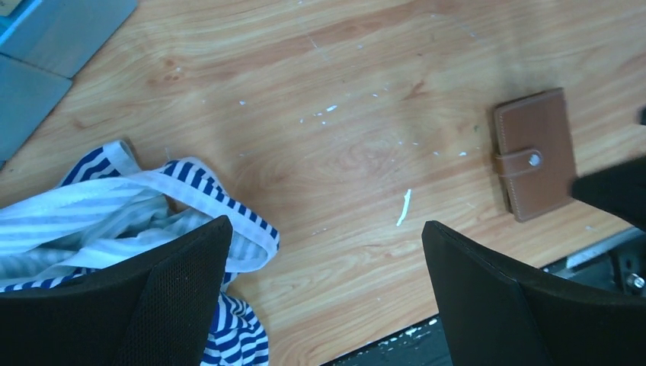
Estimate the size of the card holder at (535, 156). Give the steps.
Real size ~ 10.6 cm
Edge pixels: (524, 98), (543, 214)
Size in pixels = sqrt((543 - 524)**2 + (214 - 98)**2) = 118 px
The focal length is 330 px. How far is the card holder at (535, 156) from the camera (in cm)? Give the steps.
Distance from the camera = focal length * real size / size in pixels = 330 * 10.6 / 118 = 29.6 cm
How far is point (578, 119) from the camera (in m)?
0.313
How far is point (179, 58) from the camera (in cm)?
24.2
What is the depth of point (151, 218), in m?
0.235
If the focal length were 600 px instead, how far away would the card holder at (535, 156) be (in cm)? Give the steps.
Distance from the camera = focal length * real size / size in pixels = 600 * 10.6 / 118 = 53.9 cm
